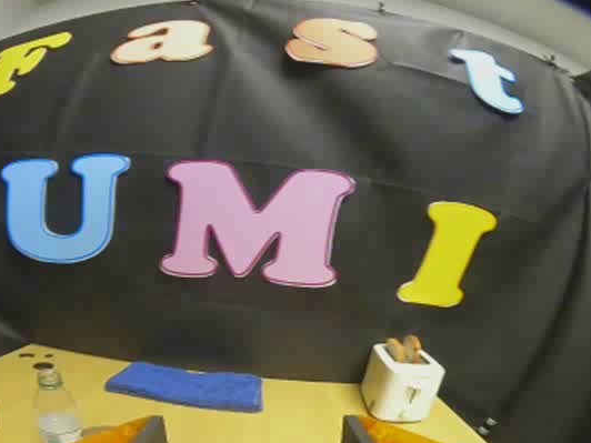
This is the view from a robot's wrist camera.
The scene depth at the surface at (350, 312) is 741 millimetres.
Seen from the camera, the surface at (514, 328) lies at a depth of 771 millimetres.
The estimated depth of the surface at (127, 117) from the camera is 696 millimetres.
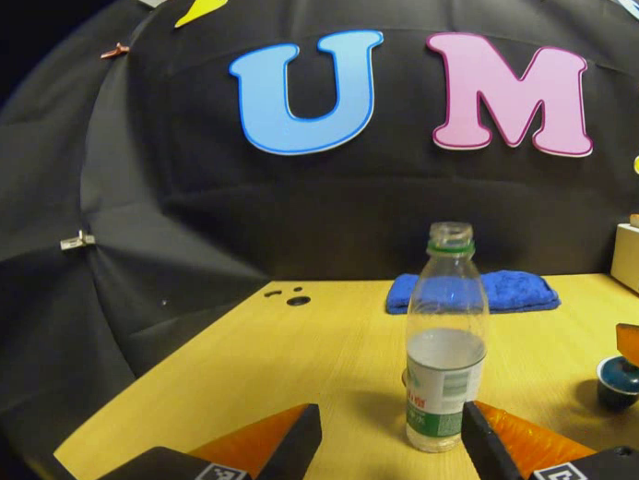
The scene depth at the surface at (242, 184) is 653 millimetres.
Seen from the camera, the surface at (244, 354) lies at a depth of 433 millimetres.
The estimated depth of the surface at (338, 330) from the camera is 474 millimetres.
